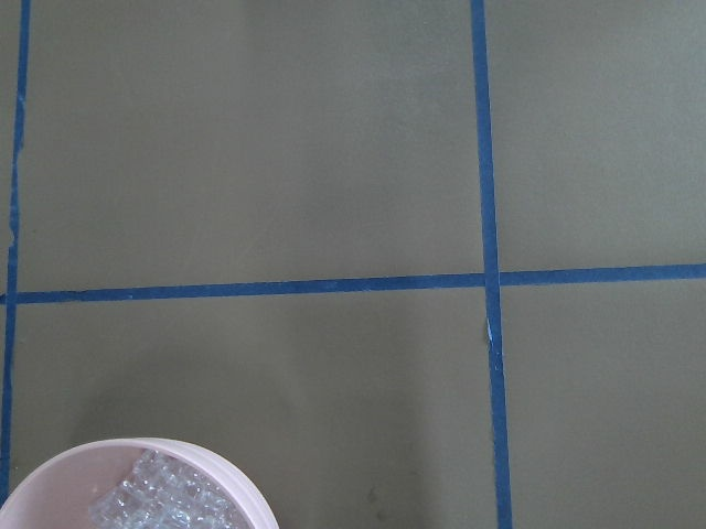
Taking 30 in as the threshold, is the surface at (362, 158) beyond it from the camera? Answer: nope
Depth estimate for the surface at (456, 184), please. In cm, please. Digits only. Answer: 38.8
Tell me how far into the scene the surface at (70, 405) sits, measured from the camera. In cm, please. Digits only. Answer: 42.4
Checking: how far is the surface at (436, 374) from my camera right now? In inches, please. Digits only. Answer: 14.9
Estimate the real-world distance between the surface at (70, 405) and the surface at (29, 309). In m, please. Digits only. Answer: 0.091
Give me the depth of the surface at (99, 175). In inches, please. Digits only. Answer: 17.3
